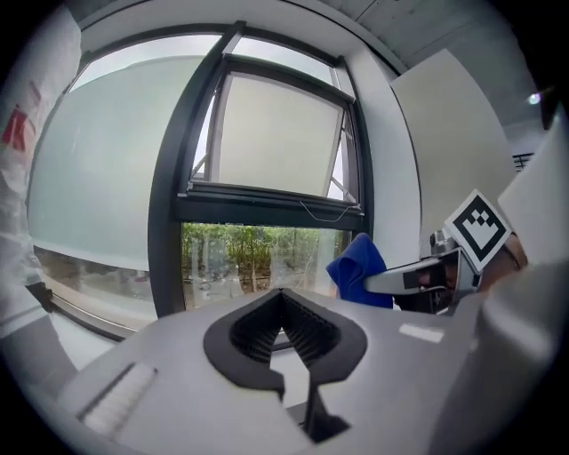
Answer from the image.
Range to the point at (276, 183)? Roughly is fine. Close to 74cm.
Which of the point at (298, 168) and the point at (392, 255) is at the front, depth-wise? Closer: the point at (392, 255)
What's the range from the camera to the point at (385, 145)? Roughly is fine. Its depth is about 56cm.
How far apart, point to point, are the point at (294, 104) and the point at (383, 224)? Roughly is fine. It's about 88cm.
